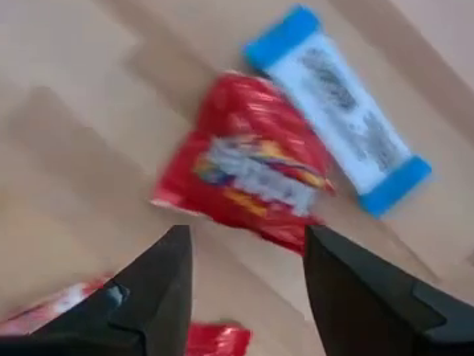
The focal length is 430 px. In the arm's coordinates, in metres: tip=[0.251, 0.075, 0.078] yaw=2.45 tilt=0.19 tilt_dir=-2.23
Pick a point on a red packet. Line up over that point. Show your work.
Red packet: pixel (246, 178)
Spot straight below the gripper: (243, 190)
Error right in the image ≈ 0.002 m
Error up in the image ≈ 0.005 m
Image right, in the arm's axes = (cos(yaw), sin(yaw)) = (cos(2.45), sin(2.45)) = (-0.770, 0.638)
Image up, in the arm's axes = (-sin(yaw), cos(yaw)) = (-0.638, -0.770)
Move = error right * image right + error up * image up = 0.002 * (-0.770, 0.638) + 0.005 * (-0.638, -0.770) = (-0.005, -0.003) m
Goal = tip + move = (0.251, 0.075) + (-0.005, -0.003) = (0.246, 0.072) m
Length of the move = sqrt((-0.005)^2 + (-0.003)^2) = 0.006 m
Lined up before moving (within 0.02 m)? 0.006 < 0.02, so yes
